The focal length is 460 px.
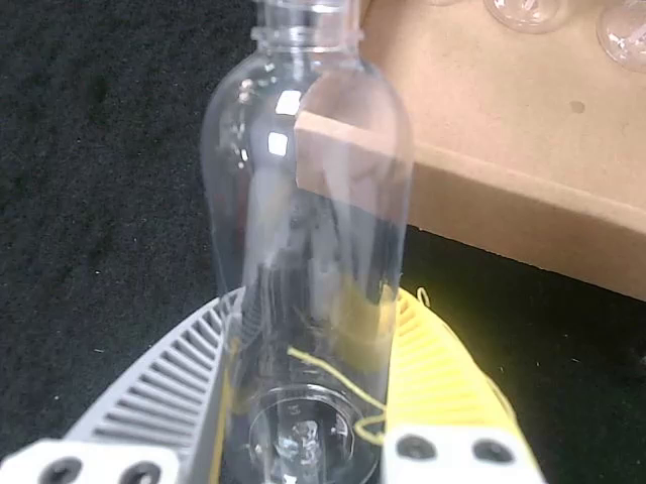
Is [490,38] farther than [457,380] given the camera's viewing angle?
Yes

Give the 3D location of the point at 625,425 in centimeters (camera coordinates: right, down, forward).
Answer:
(11.1, 6.7, 16.2)

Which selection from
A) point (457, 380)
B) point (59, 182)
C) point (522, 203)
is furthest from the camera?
point (59, 182)

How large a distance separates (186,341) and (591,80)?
0.674 feet

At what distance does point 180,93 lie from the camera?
0.21 metres

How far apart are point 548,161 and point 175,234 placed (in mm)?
157

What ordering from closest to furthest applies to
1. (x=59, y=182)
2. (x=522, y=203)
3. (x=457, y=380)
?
(x=457, y=380), (x=522, y=203), (x=59, y=182)

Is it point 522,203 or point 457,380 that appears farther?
point 522,203

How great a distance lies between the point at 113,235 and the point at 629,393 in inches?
8.05

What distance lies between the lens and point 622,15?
0.704 feet

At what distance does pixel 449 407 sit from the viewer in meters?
0.09

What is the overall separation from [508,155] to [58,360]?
0.20 meters

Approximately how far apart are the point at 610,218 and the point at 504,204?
2.8 cm

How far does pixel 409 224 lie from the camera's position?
185mm

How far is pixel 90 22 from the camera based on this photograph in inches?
8.71

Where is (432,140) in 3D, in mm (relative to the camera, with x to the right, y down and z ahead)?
(51, -41, 196)

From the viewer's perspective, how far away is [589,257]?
0.16m

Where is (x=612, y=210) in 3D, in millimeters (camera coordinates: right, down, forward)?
(86, -7, 132)

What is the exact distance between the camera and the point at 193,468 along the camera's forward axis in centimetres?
7.8

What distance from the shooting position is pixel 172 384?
9.3cm

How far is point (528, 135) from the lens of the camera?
0.20 m

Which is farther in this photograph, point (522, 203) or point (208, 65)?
point (208, 65)

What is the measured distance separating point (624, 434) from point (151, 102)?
229 millimetres
